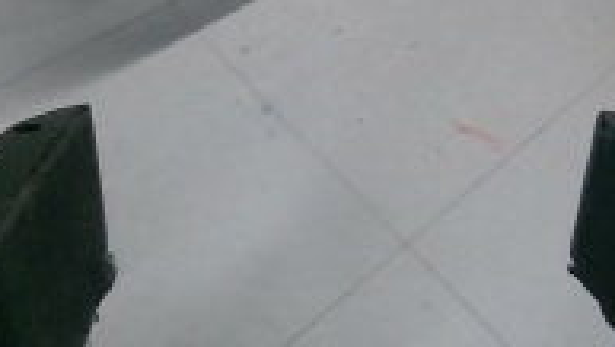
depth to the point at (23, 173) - 8.4 cm.
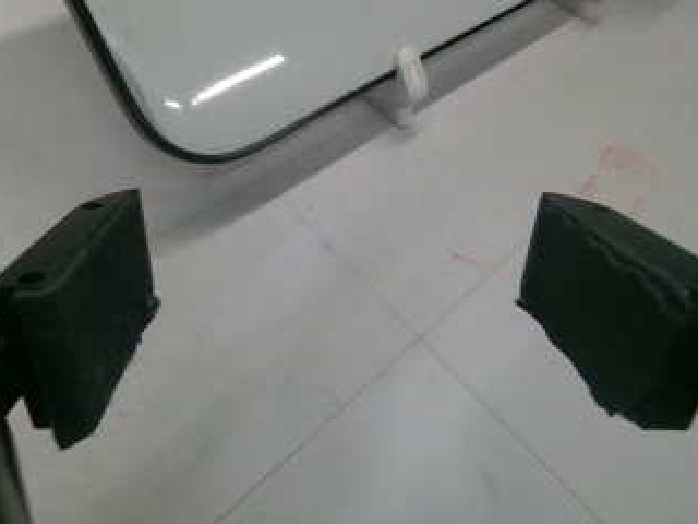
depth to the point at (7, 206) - 16.9 cm.
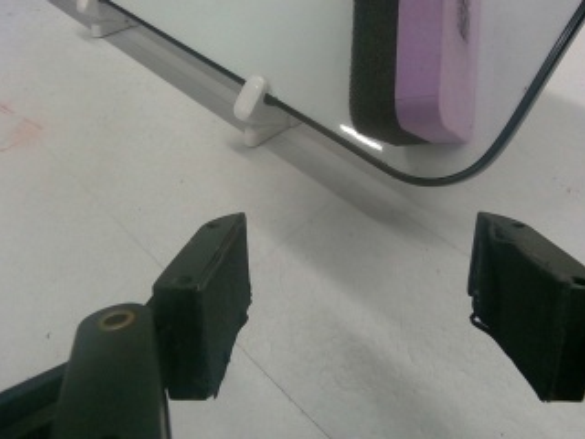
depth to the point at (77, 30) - 30.2 cm.
